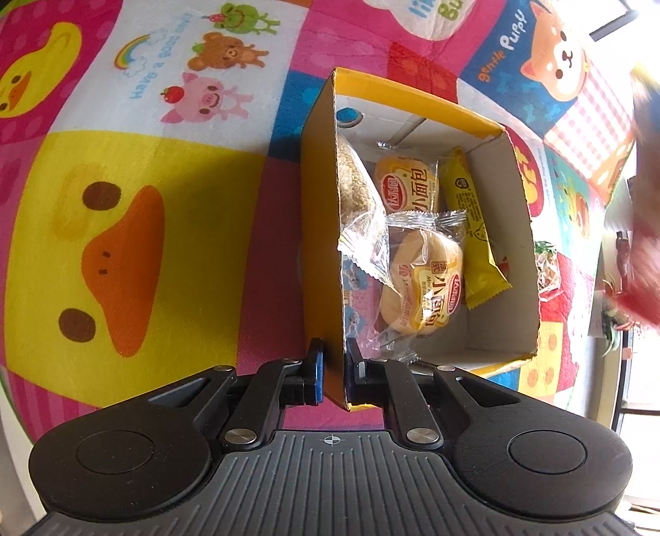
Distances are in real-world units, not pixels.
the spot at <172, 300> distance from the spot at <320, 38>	28.2 cm
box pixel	<322, 256>
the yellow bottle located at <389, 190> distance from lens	No yellow bottle in view
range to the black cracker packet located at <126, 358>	No black cracker packet in this image
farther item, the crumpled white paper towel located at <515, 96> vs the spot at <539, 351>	Not in the image
